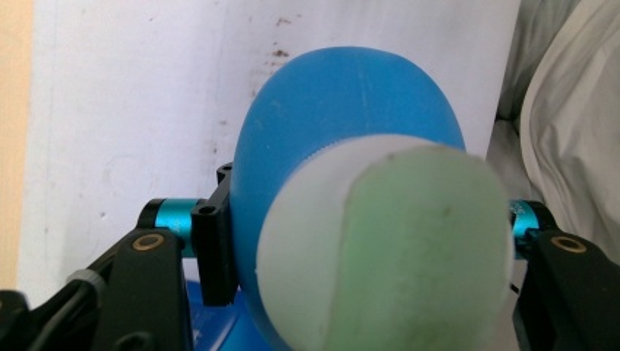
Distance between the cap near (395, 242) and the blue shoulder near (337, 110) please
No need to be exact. 0.04 metres.
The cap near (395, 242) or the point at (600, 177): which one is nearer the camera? The cap near (395, 242).
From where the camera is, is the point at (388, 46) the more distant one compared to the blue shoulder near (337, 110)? Yes.
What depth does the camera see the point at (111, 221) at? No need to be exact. 0.36 metres.
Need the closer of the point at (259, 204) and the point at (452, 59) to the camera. The point at (259, 204).
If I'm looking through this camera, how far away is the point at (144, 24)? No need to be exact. 0.33 metres.
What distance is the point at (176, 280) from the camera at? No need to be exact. 0.06 metres.
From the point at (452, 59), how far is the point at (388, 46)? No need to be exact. 0.07 metres.
